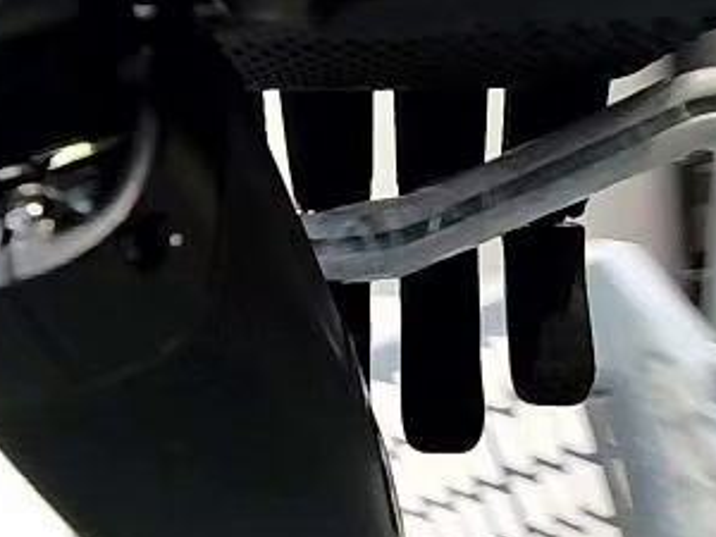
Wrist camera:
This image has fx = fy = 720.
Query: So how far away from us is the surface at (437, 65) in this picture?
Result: 8.1 cm
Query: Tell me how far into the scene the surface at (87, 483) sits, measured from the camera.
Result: 6.4 cm
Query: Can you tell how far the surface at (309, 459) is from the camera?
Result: 6.9 cm
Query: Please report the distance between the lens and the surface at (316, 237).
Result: 9.5 cm
